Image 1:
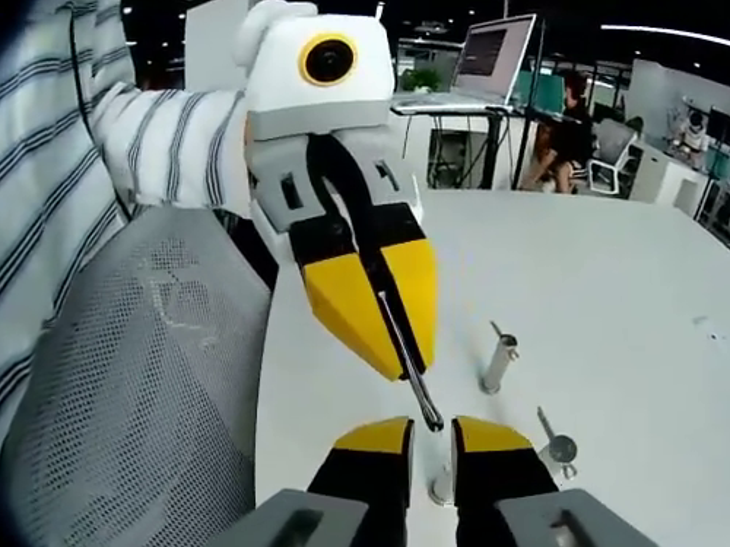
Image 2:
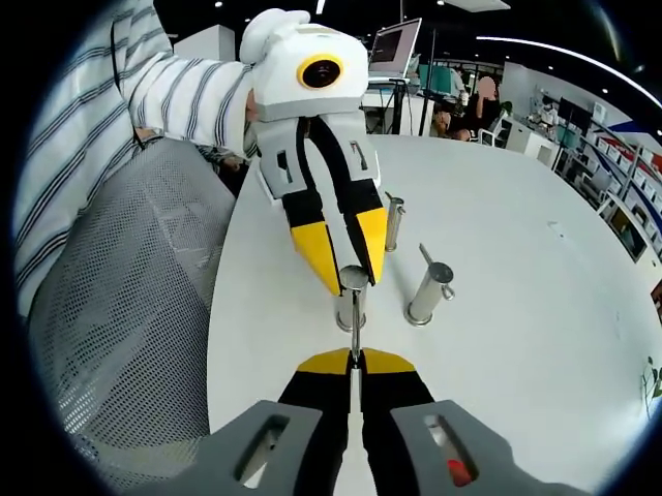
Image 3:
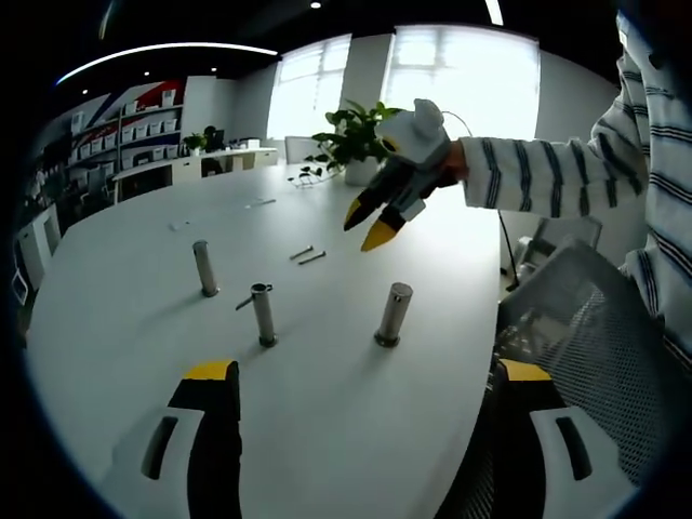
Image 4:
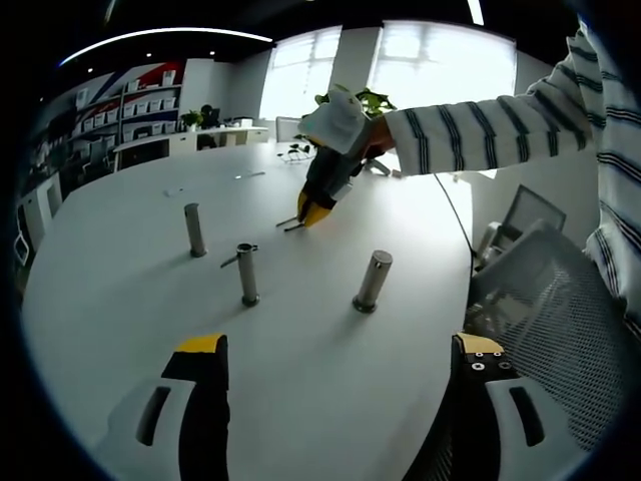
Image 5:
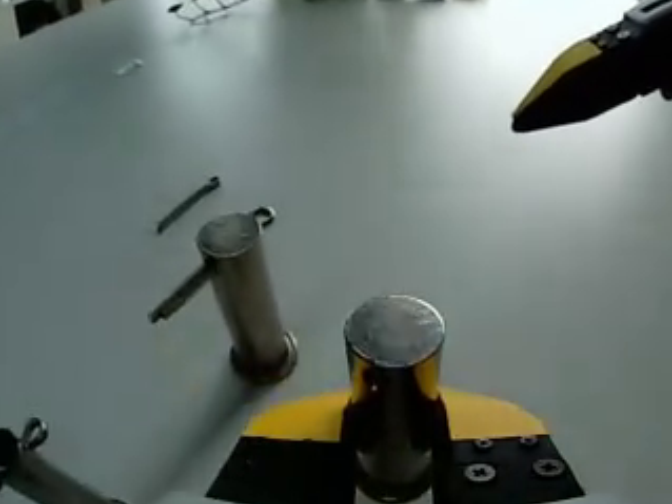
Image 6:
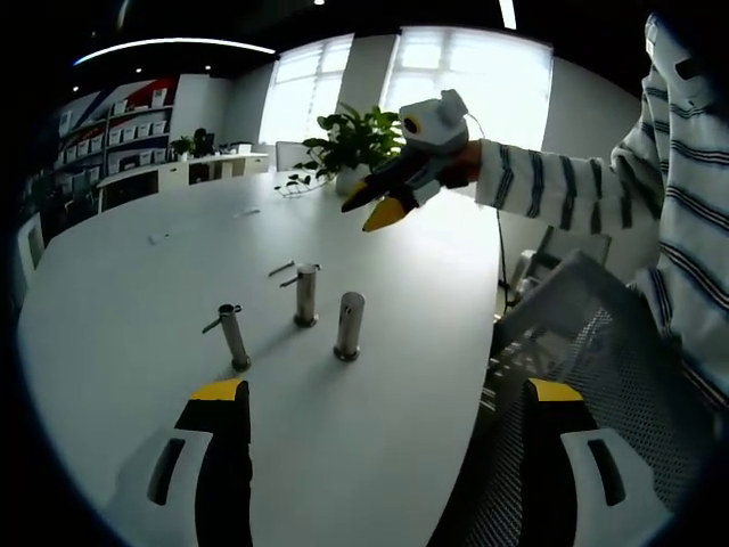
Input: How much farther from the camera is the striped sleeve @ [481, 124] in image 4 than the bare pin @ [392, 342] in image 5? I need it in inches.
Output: 4.3in
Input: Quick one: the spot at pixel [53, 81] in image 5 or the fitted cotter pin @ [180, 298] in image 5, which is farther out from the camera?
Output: the spot at pixel [53, 81] in image 5
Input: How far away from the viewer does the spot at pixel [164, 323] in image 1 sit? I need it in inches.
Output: 8.7in
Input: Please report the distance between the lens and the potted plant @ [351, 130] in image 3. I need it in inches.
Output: 29.9in
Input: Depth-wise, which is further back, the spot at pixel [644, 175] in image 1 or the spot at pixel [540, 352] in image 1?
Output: the spot at pixel [644, 175] in image 1
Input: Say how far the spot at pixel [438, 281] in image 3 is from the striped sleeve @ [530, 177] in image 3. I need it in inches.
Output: 8.1in
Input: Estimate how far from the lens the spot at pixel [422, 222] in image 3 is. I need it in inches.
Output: 23.0in
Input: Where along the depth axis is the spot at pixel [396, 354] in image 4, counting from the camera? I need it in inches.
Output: 6.8in
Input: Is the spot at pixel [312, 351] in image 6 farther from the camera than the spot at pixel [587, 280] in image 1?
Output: no
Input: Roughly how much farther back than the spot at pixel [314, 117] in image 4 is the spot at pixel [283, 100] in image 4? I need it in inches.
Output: 112.9in
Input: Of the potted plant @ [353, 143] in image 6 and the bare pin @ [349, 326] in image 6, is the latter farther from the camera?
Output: no
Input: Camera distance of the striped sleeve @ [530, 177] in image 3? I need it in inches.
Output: 8.7in
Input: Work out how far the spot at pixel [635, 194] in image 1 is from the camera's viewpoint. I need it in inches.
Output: 89.5in
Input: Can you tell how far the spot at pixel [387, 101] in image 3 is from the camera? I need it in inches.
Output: 87.5in
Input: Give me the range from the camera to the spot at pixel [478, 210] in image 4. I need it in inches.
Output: 76.4in
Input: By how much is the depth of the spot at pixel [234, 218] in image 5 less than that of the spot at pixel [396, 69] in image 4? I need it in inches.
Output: 68.8in
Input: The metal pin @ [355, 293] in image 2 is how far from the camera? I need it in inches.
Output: 5.3in
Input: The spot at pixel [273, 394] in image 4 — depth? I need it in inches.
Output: 4.9in
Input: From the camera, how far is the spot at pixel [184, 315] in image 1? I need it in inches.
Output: 9.7in
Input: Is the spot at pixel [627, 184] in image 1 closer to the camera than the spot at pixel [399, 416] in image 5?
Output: no
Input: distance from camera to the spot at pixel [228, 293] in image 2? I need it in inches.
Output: 8.0in
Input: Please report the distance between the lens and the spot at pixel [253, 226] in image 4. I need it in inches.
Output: 12.3in
